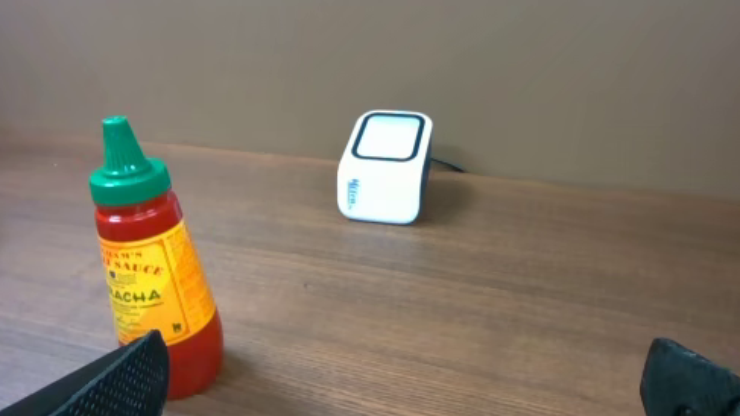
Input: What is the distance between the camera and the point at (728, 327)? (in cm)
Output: About 36.2 cm.
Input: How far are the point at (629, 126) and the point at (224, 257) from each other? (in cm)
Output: Looks like 46.3 cm.
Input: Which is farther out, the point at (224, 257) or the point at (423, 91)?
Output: The point at (423, 91) sits farther back.
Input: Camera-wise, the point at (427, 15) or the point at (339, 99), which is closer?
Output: Closer: the point at (427, 15)
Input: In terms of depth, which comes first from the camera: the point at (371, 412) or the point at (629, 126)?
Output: The point at (371, 412), I think.
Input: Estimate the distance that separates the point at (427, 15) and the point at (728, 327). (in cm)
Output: About 42.8 cm.
